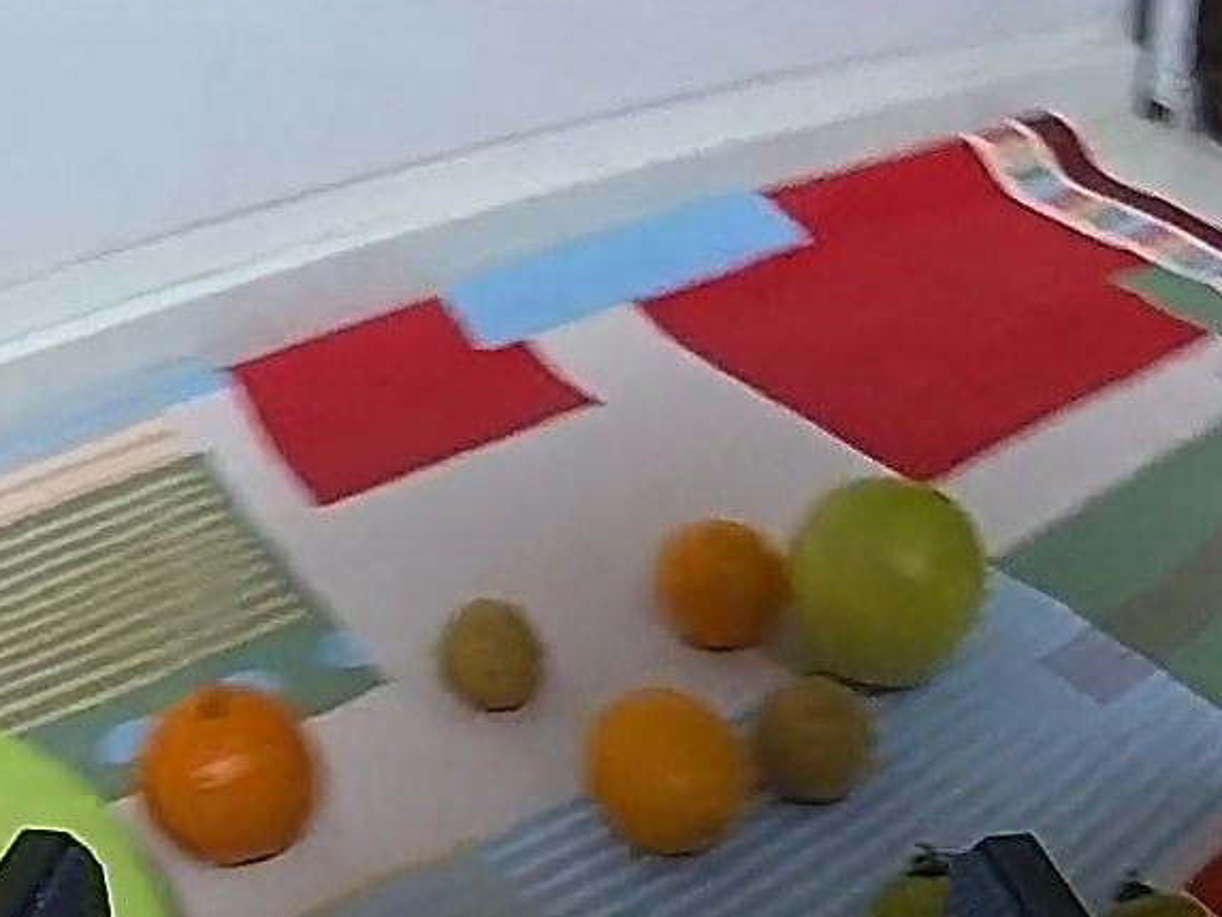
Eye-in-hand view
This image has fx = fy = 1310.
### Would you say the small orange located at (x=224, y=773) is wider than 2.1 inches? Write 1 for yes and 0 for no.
0

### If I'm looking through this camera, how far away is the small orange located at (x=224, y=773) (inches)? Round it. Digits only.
11

